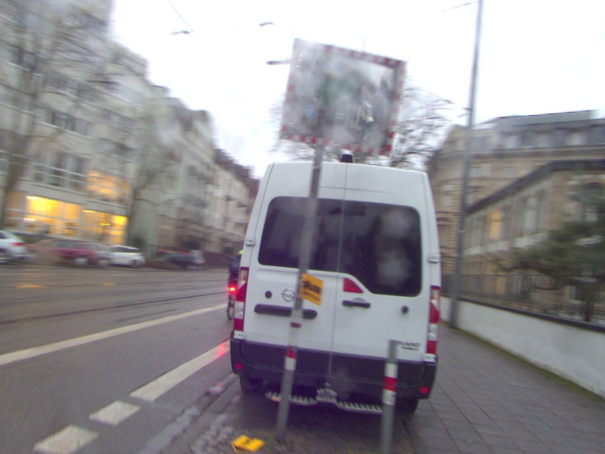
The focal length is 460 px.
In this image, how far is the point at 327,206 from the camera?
13.7 ft

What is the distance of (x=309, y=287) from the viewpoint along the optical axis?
12.4 feet

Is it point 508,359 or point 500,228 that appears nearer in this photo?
point 508,359

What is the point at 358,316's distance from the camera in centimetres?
437

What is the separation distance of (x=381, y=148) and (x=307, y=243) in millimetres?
1185

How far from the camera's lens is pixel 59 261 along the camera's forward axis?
74.7ft

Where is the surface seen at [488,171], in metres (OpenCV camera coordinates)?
(20.35, -5.85, 52.60)

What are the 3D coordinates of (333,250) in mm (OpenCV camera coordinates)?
(291, 217, 4433)

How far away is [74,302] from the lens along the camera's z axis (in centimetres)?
995

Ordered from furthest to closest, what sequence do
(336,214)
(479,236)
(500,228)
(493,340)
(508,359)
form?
(479,236) > (500,228) > (493,340) > (508,359) > (336,214)

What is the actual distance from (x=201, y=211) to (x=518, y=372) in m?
60.3

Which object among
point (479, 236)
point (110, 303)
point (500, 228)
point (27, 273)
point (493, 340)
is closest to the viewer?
point (110, 303)

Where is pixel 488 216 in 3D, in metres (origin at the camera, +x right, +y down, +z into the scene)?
(13.79, -0.72, 35.50)

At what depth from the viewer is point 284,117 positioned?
11.1 feet

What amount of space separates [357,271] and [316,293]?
78 cm

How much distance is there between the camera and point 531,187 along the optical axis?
2779 centimetres

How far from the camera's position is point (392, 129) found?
3.63 metres

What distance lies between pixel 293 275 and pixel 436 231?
1437 mm

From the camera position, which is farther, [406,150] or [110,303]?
[110,303]

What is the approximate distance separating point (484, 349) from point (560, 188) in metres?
16.4

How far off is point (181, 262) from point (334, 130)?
39.8 meters

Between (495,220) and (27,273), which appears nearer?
(27,273)

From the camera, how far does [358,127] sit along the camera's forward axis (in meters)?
3.60
